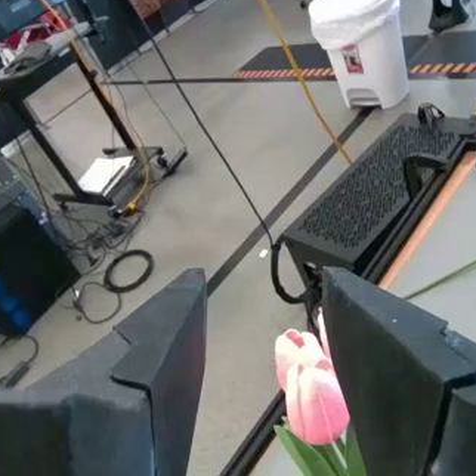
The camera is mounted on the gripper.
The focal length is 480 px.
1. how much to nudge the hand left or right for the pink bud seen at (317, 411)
right by 1.5 in
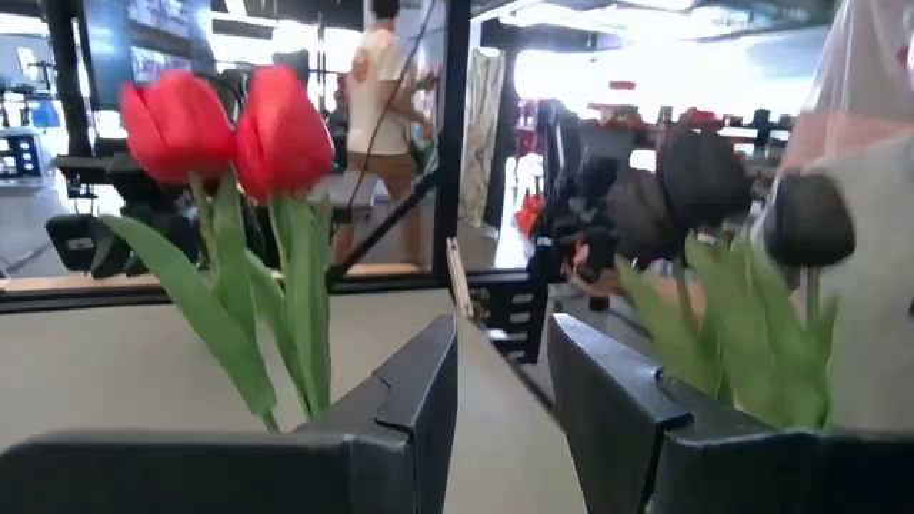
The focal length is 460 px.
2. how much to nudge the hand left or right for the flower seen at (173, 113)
left by 5.0 in
